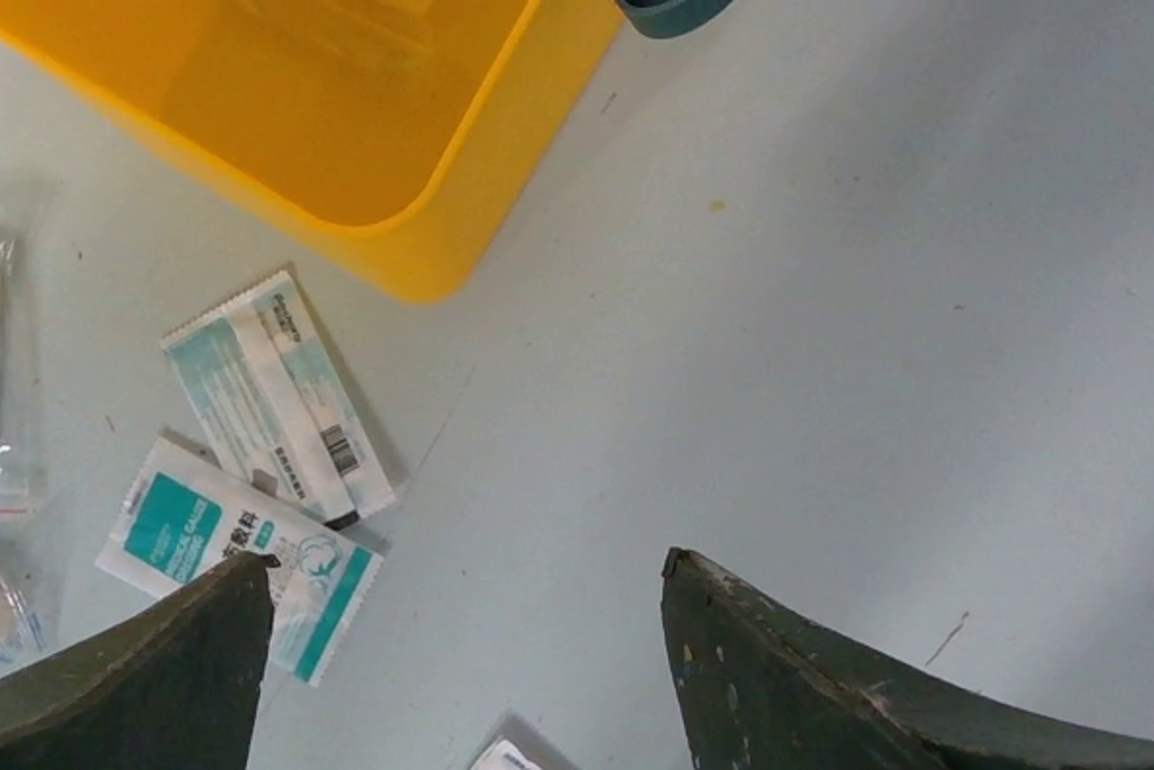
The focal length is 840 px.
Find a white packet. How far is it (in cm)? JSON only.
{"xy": [201, 516], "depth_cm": 33.2}
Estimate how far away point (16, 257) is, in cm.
34.3
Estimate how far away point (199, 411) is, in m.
0.334
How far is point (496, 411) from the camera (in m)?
0.325
